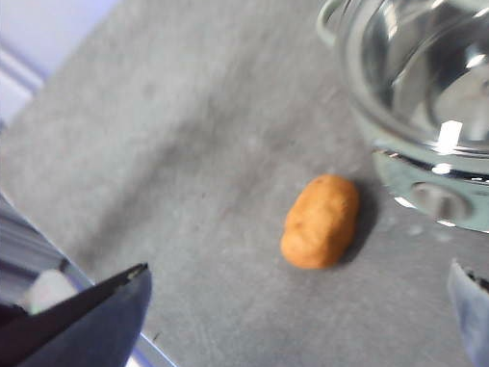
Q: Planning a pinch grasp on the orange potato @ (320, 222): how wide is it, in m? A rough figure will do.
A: 0.06
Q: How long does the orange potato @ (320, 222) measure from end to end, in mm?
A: 87
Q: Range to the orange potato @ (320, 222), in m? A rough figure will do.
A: 0.37
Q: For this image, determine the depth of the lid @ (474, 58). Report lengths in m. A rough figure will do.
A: 0.41
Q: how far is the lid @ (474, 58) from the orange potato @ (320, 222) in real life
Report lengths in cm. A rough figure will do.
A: 21
